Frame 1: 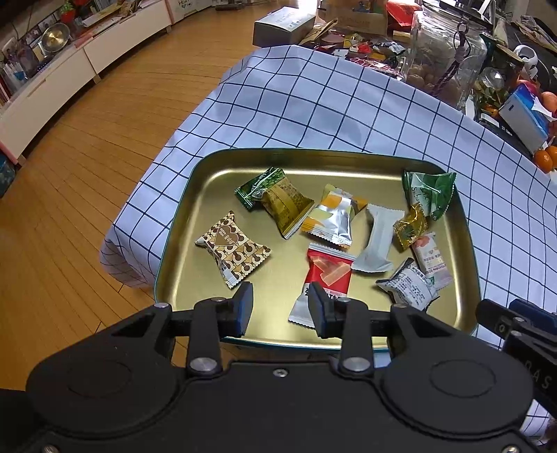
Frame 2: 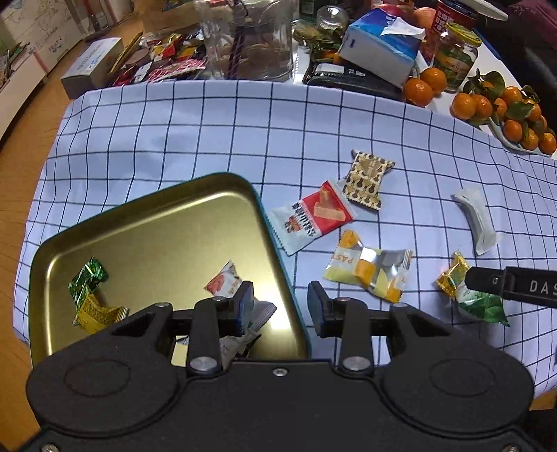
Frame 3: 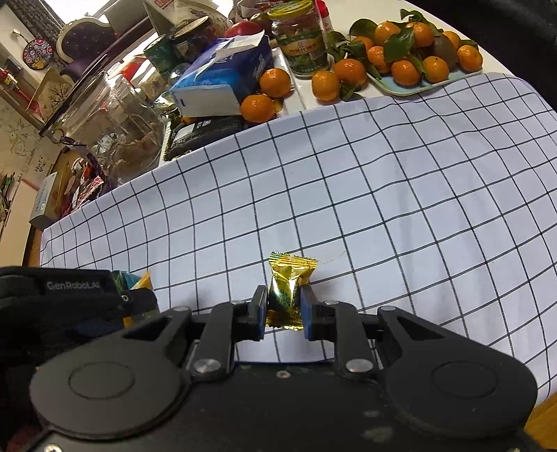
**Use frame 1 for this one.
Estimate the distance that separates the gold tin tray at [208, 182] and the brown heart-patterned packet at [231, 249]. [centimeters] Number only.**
10.9

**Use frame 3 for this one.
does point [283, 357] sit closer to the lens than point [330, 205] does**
yes

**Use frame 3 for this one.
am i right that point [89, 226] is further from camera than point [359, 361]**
yes

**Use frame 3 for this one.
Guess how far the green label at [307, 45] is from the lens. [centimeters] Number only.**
29.4

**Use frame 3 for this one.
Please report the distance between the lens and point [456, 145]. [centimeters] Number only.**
23.2

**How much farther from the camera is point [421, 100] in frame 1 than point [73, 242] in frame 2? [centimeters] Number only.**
5.9

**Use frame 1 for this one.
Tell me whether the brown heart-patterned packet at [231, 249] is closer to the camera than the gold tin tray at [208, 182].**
yes

